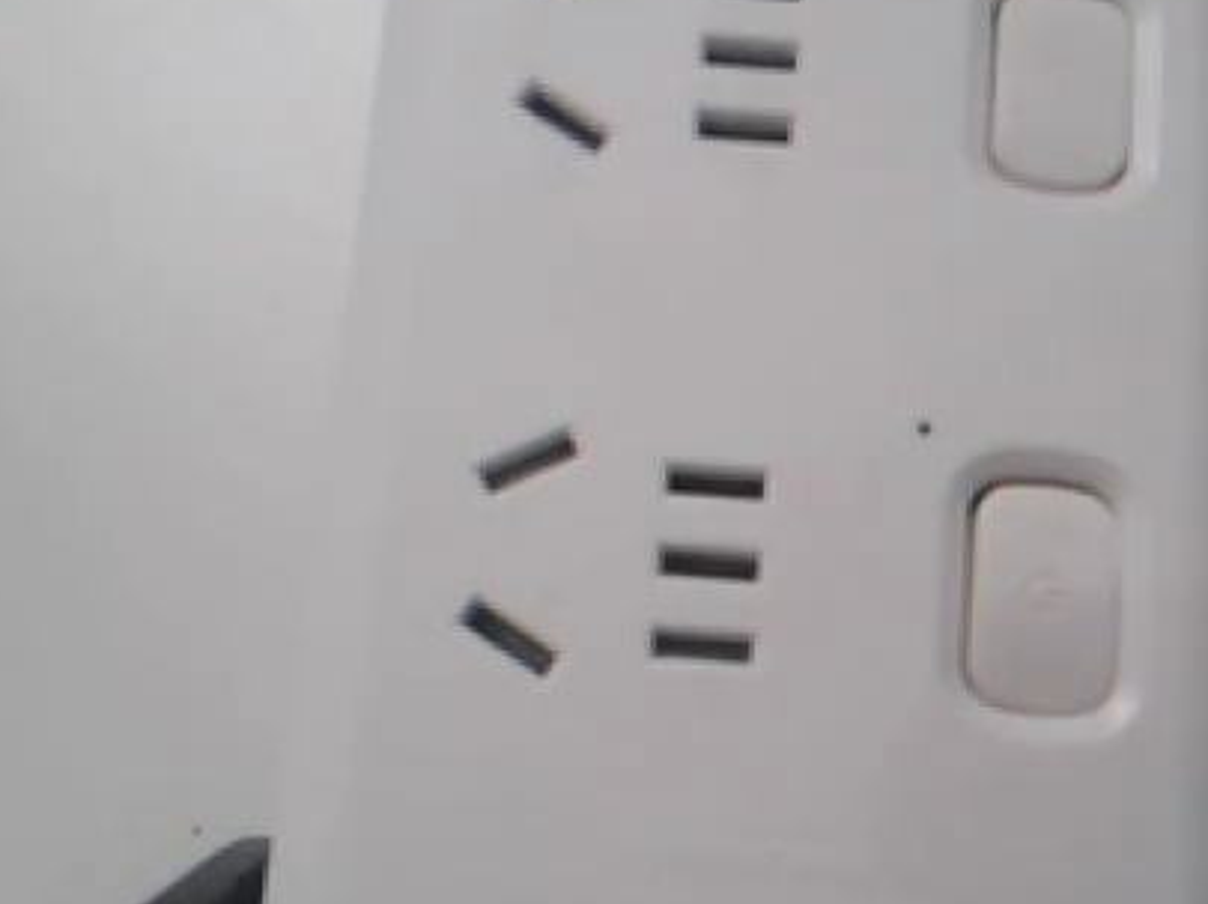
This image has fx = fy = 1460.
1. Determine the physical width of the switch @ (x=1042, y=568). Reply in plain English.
Measured across, the switch @ (x=1042, y=568) comes to 11 mm.
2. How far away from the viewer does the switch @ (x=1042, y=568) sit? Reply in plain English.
By my estimate, the switch @ (x=1042, y=568) is 110 mm from the camera.
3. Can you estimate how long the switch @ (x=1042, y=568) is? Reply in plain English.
The maximum extent of the switch @ (x=1042, y=568) is roughly 17 mm.
